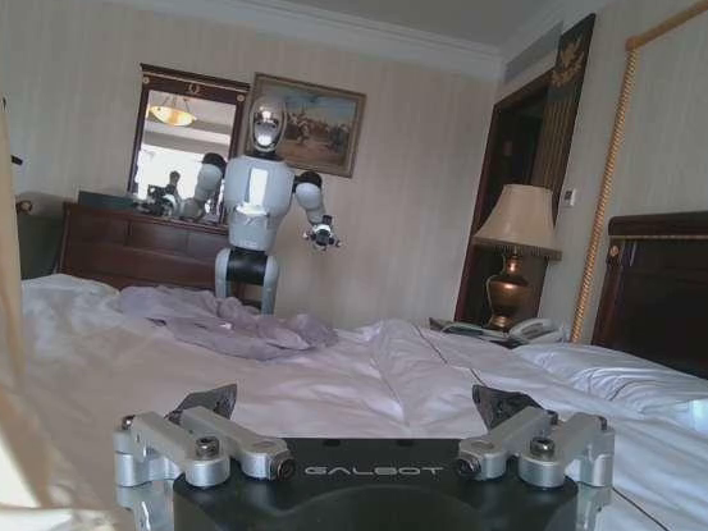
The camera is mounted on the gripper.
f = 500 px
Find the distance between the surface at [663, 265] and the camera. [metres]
1.783 metres
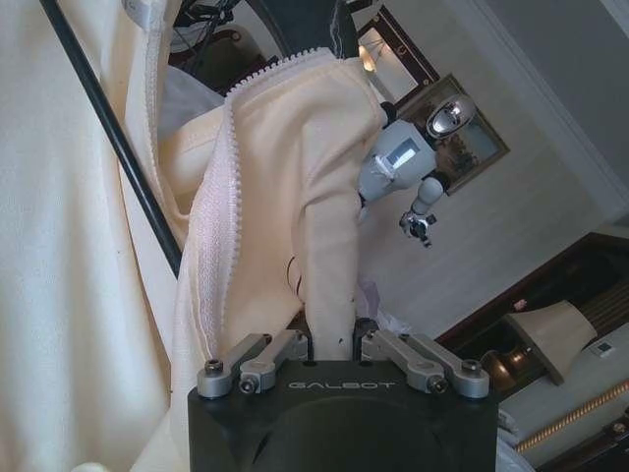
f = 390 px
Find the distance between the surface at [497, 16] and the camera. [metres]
2.960 metres
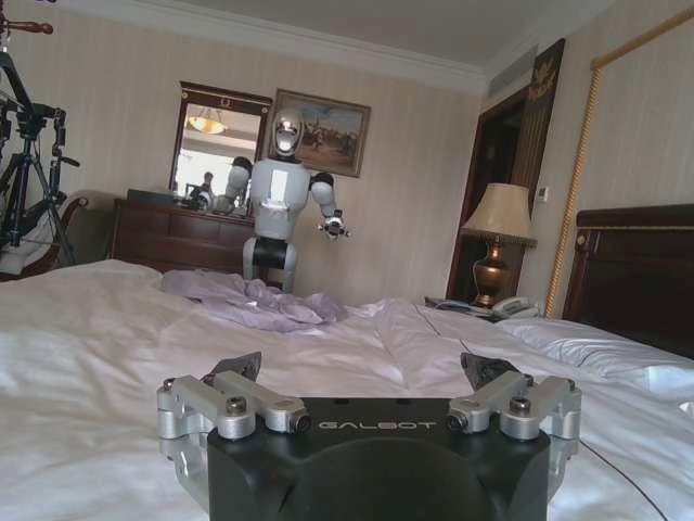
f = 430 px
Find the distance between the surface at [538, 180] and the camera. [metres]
2.574 metres
